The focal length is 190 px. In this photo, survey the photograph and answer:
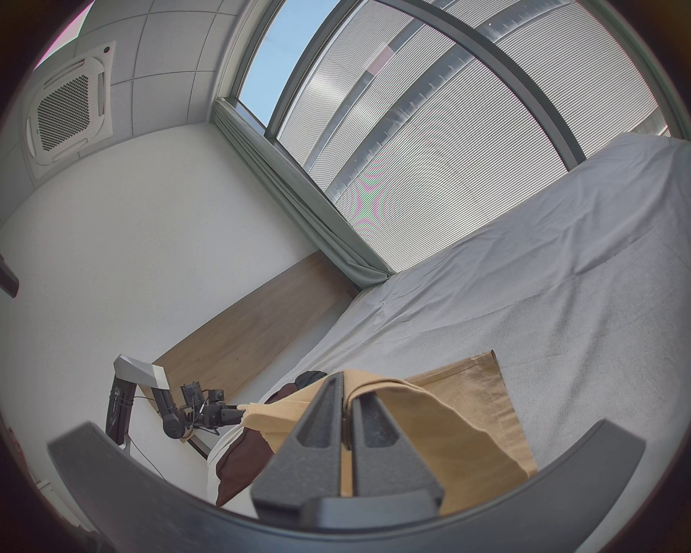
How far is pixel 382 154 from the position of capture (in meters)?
0.996

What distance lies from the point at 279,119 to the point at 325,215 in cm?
100.9

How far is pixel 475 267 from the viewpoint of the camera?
534 millimetres

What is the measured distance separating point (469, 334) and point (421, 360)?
117 millimetres

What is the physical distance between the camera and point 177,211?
3.211 feet

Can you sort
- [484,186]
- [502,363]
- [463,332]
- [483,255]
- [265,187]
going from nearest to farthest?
[502,363] < [463,332] < [483,255] < [484,186] < [265,187]

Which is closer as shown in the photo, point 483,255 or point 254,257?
point 483,255

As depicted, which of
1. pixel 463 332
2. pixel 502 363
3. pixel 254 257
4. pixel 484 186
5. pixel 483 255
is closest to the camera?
pixel 502 363

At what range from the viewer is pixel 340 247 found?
1314mm

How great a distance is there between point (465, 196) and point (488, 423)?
1.063 metres

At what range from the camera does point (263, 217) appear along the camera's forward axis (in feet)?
4.388

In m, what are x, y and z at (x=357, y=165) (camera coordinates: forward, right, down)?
(1.112, 0.094, -0.735)

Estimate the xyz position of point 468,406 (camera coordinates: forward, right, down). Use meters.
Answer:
(0.196, 0.174, 0.179)

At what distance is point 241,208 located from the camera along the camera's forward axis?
49.59 inches

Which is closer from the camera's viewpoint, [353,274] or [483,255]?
[483,255]

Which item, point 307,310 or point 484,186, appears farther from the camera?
point 307,310

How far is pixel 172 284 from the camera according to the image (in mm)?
838

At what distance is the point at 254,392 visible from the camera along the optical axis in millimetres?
816

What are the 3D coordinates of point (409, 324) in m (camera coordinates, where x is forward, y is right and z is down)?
(0.549, 0.205, 0.146)

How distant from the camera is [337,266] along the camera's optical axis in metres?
1.358

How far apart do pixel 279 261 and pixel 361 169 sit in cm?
83.6

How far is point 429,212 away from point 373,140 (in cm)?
56.1

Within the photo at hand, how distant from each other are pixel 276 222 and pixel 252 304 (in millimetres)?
684
